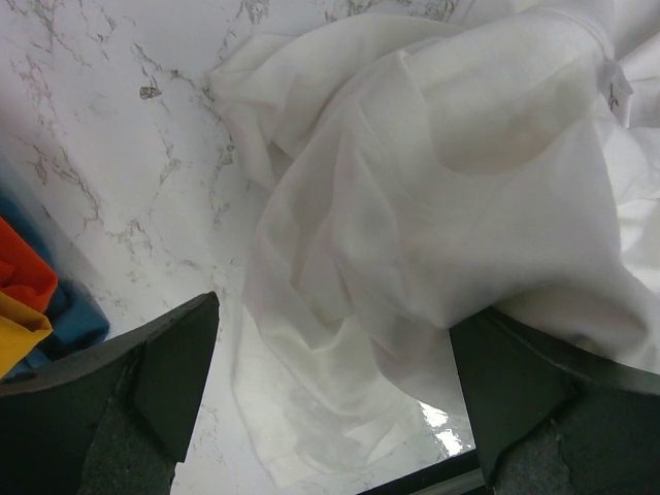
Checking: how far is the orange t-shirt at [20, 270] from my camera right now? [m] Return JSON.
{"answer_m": 0.193}
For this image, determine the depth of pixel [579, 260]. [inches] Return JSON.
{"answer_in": 3.8}
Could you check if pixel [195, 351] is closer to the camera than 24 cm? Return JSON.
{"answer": true}
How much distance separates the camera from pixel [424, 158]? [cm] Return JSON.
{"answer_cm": 12.9}
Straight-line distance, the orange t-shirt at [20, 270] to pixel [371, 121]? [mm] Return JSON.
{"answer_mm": 184}
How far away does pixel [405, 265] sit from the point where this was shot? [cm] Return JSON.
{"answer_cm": 12.3}
